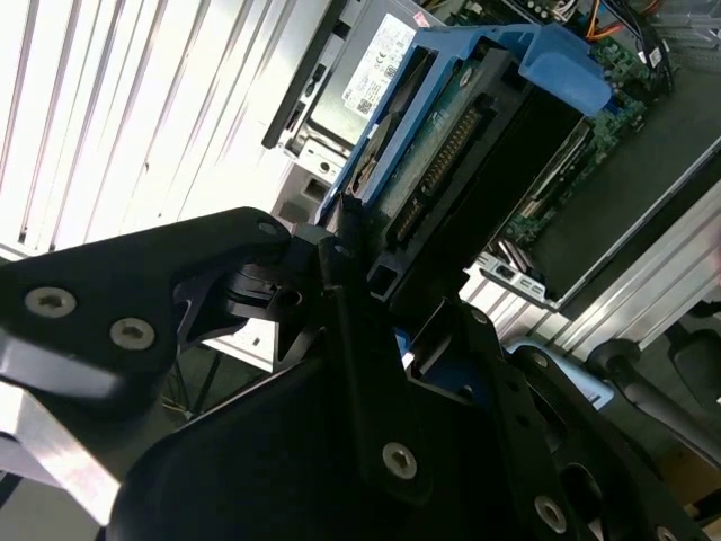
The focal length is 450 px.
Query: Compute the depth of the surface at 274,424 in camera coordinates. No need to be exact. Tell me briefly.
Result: Along the camera's viewing axis, the surface at 274,424 is 7 centimeters out.
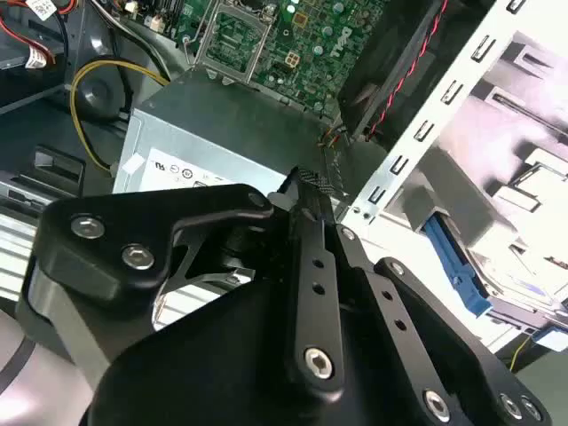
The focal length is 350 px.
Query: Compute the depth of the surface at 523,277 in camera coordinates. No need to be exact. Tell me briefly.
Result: Along the camera's viewing axis, the surface at 523,277 is 32 centimeters out.
